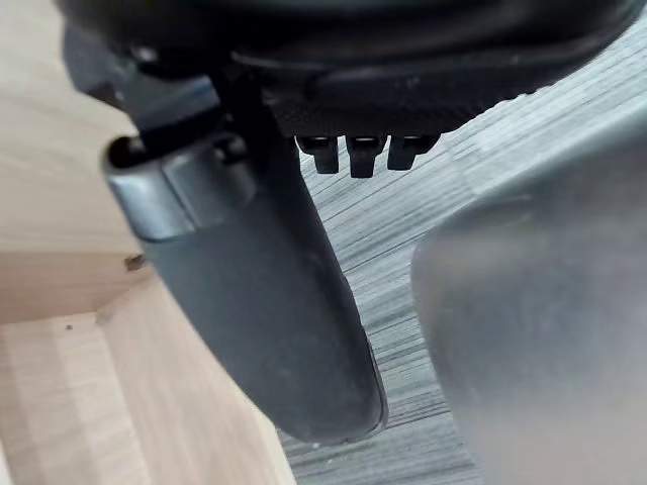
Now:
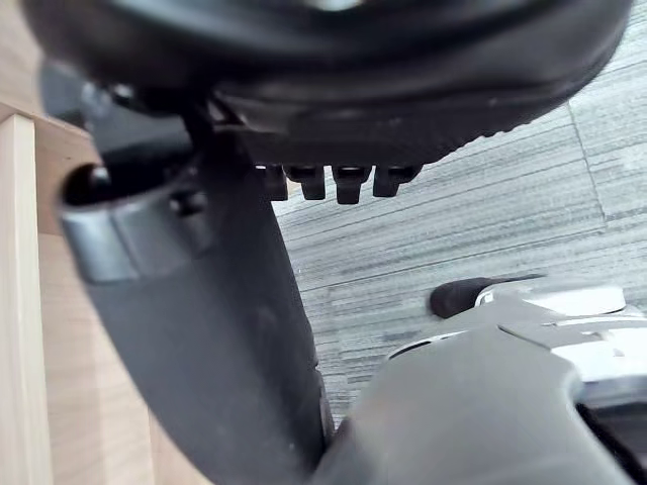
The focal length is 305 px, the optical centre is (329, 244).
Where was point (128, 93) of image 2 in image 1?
moved
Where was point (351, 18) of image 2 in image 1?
moved
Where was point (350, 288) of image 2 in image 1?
hidden
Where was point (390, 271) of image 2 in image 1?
hidden
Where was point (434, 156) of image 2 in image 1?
on the gripper
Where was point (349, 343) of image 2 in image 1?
hidden
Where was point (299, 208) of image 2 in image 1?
hidden
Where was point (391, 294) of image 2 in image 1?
hidden
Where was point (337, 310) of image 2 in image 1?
hidden
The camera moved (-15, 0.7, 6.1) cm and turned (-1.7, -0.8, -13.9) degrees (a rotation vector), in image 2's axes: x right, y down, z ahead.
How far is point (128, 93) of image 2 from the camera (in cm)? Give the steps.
Same point in image 1: it moved, so can't triangulate
Depth ~ 4.7 cm
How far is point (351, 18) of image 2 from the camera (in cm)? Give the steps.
Same point in image 1: it moved, so can't triangulate
Depth ~ 4.1 cm
